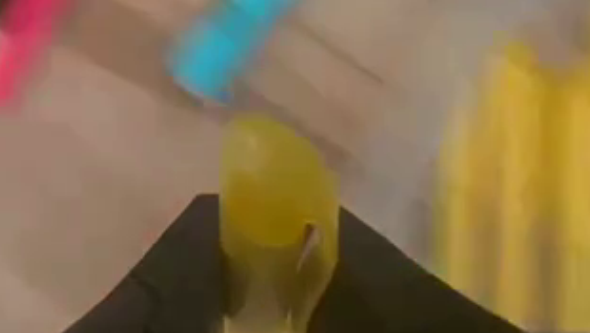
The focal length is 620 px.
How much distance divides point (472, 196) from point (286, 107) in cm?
6.7

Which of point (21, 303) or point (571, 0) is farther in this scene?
point (571, 0)

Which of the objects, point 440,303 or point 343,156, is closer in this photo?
point 440,303

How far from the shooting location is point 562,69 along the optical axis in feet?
0.74

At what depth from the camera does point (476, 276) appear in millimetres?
212

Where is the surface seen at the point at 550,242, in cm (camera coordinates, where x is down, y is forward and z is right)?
(2.4, 21.7, 8.1)

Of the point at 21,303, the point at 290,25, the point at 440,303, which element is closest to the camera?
the point at 440,303

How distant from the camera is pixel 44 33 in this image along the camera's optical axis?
0.633ft

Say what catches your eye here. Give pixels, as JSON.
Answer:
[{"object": "slim yellow plastic marker", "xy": [269, 200]}]

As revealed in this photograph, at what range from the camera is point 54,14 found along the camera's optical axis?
19.4 cm

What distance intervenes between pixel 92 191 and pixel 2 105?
1.60 inches

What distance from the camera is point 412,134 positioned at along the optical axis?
21.4 centimetres

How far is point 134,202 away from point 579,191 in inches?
5.77

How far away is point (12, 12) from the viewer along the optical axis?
0.614 feet

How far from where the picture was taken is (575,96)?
22.4 cm

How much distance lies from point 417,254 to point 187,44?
10.0 cm

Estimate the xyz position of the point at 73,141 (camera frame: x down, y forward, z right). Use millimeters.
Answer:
(-8, 194, -72)

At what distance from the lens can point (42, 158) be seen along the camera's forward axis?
0.19m
